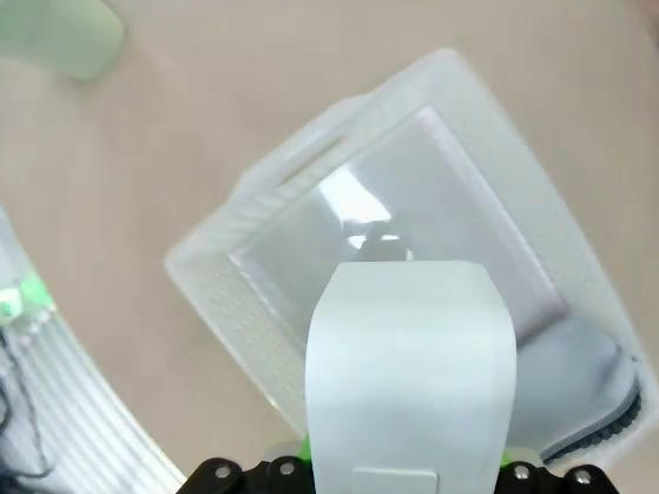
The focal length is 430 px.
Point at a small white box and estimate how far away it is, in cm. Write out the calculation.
Location: (412, 374)
Edge pixels: (307, 411), (512, 411)
Apparent size = 512 - 307 = 205 px
Real size ≈ 4.3 cm
Distance = focal length × real size / apparent size = 430 × 4.3 / 205 = 9.0 cm
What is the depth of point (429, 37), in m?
0.291
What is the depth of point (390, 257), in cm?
31.2
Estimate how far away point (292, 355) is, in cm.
31.1
